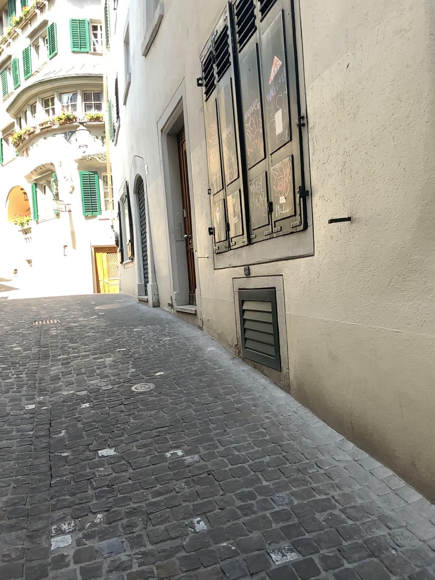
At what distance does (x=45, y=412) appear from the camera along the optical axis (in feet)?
11.5

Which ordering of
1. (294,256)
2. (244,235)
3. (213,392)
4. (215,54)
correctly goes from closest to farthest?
(294,256) < (213,392) < (244,235) < (215,54)

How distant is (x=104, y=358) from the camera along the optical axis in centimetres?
482

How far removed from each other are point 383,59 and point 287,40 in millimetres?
1120

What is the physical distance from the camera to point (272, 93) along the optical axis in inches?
132

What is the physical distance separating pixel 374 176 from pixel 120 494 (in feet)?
6.46

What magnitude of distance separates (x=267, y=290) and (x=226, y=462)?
1540 mm

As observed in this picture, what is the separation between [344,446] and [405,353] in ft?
2.52

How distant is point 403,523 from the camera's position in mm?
2027

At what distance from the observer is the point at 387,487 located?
229 centimetres

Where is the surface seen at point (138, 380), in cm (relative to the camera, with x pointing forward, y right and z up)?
(405, -67, -77)

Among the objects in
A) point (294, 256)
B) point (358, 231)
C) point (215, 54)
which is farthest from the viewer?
point (215, 54)

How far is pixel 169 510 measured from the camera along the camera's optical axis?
2.22 metres

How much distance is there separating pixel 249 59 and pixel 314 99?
130 cm

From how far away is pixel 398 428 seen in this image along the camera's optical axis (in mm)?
2307

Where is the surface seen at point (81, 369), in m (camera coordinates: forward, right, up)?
(4.52, -1.28, -0.76)

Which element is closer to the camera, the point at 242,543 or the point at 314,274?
the point at 242,543

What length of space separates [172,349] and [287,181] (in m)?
2.37

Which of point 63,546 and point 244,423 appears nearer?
point 63,546

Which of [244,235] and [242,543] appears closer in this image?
[242,543]

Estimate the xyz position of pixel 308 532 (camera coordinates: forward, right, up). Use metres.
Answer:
(2.01, 0.37, -1.01)

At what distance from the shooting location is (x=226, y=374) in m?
4.07

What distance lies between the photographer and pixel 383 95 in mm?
2176
